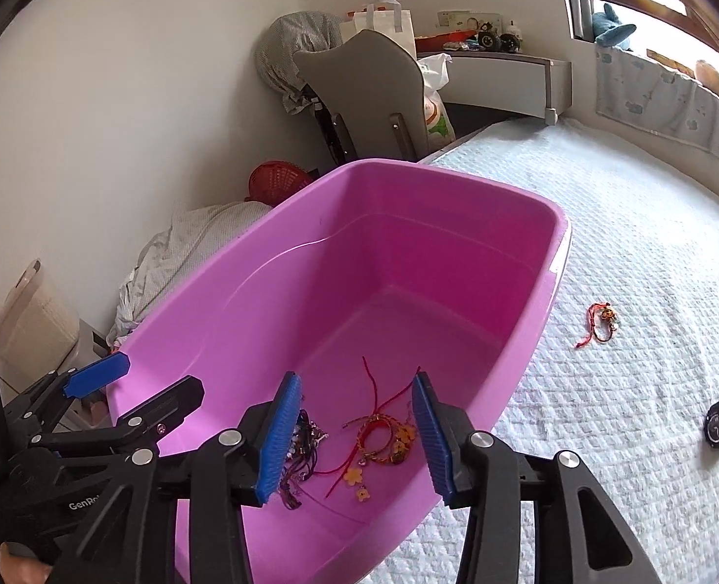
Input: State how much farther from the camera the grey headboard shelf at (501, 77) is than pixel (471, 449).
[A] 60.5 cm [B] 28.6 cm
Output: [A]
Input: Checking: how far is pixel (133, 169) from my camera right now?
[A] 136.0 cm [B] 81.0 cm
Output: [B]
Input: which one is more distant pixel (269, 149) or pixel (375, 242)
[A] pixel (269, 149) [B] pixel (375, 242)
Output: [A]
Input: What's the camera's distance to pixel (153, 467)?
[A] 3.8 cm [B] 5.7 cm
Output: [B]
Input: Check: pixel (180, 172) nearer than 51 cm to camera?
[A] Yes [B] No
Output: [B]
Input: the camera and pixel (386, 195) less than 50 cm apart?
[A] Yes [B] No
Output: [A]
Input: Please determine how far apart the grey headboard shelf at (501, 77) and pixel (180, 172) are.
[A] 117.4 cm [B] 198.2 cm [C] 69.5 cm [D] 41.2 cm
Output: [A]
